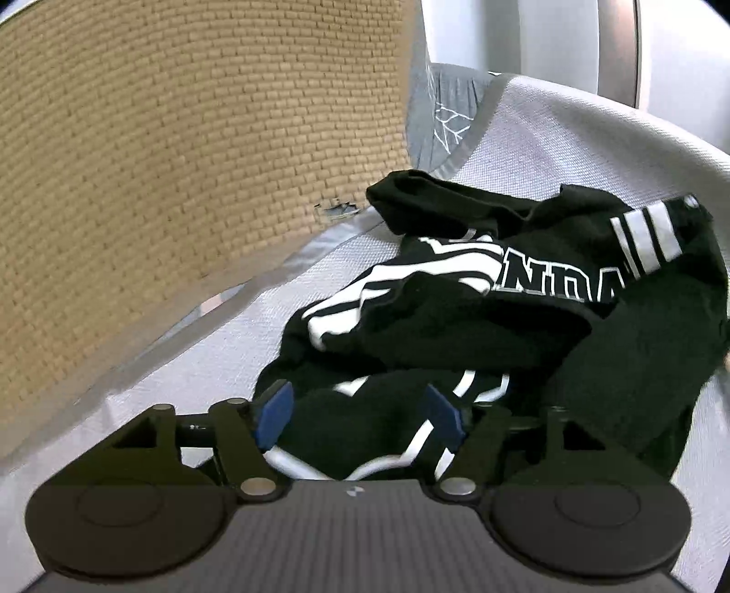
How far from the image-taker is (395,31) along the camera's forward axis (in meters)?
0.34

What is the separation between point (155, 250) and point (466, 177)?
38.1 cm

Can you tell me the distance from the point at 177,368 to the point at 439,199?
282mm

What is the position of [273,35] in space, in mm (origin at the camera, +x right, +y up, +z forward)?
(-95, 295, 272)

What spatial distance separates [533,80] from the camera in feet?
1.16

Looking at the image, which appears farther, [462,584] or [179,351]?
[179,351]

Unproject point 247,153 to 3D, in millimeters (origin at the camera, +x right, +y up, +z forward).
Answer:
(-117, 157, 311)

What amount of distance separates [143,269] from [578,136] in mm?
539

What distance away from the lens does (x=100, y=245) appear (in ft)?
0.79

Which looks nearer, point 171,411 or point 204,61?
point 171,411

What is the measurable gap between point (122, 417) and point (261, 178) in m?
0.27

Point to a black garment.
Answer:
[479, 319]

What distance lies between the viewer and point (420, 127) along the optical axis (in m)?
0.43

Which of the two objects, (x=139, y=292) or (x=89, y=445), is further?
(x=139, y=292)

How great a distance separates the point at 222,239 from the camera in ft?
1.05

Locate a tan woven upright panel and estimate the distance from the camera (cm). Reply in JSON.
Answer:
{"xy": [183, 160], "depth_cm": 27.0}

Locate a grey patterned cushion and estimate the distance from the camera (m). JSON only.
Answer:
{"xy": [447, 114], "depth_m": 0.435}

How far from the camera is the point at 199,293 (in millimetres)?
315

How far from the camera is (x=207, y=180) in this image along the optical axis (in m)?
0.29

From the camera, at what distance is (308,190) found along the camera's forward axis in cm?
36.2
